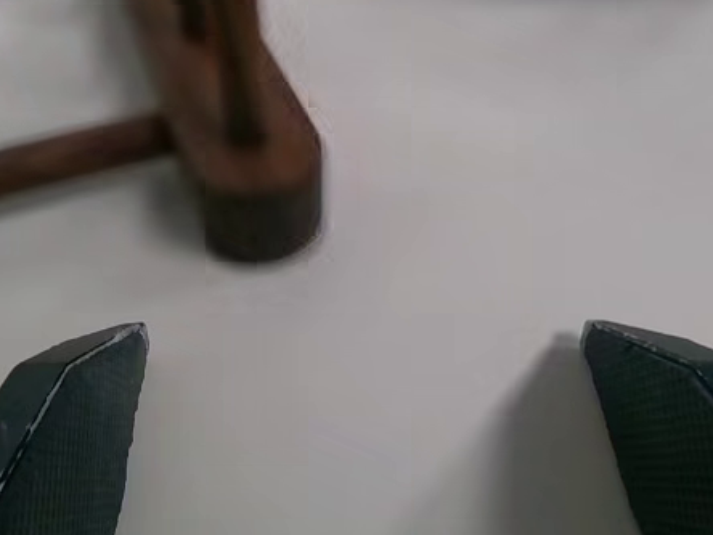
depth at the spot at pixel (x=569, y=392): 10.4 cm.
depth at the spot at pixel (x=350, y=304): 11.3 cm.
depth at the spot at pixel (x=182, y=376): 10.1 cm.
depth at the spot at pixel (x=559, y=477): 9.5 cm.
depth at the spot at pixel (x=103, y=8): 17.8 cm.
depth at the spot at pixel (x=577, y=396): 10.4 cm.
